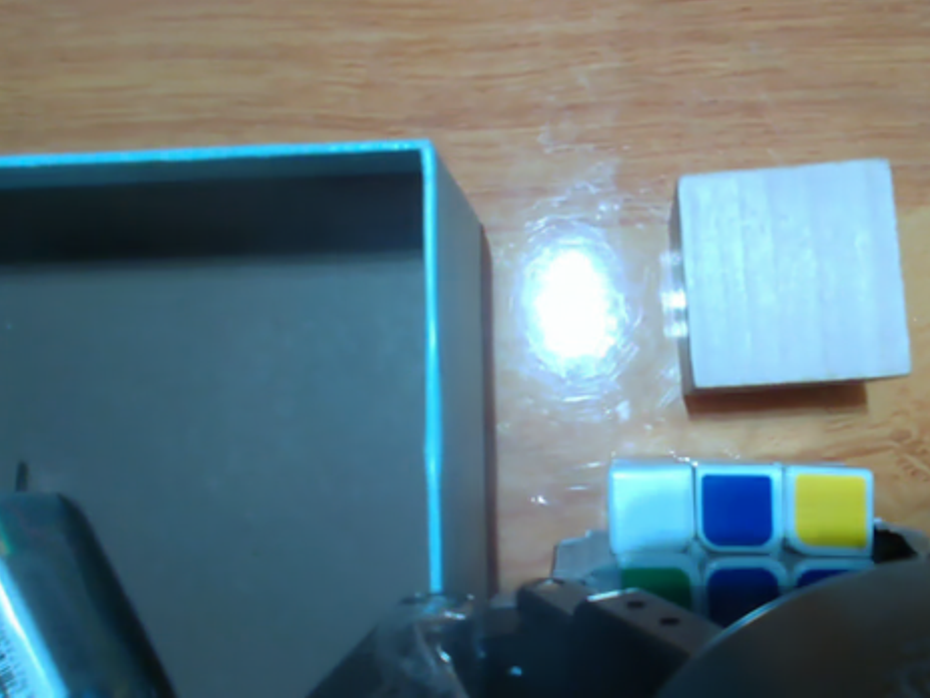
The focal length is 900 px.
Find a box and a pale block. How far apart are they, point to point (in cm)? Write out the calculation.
Box: at (203, 345), depth ≈ 25.8 cm
Pale block: at (786, 229), depth ≈ 20.7 cm
Difference in the image plane ≈ 15.6 cm
Depth difference = 25.8 - 20.7 = 5.1 cm
Straight-line distance = √(difference in the image plane² + depth difference²) = √(15.6² + 5.1²) = 16.4 cm
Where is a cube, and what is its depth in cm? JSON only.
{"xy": [732, 526], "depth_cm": 17.3}
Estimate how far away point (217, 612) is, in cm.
25.0
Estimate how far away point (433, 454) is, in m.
0.181
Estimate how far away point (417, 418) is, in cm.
25.4
